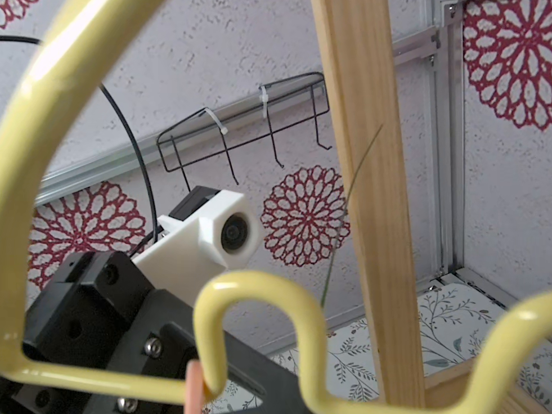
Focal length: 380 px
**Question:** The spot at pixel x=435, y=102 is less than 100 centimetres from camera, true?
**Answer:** Yep

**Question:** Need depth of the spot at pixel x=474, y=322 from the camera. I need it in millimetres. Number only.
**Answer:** 615

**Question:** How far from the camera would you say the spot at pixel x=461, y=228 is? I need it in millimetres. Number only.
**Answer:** 730

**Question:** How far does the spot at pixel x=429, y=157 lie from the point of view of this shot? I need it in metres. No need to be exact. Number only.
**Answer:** 0.69

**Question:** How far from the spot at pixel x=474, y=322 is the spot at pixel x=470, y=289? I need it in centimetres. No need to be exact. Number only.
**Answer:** 7

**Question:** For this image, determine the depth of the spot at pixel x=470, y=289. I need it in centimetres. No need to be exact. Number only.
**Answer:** 68

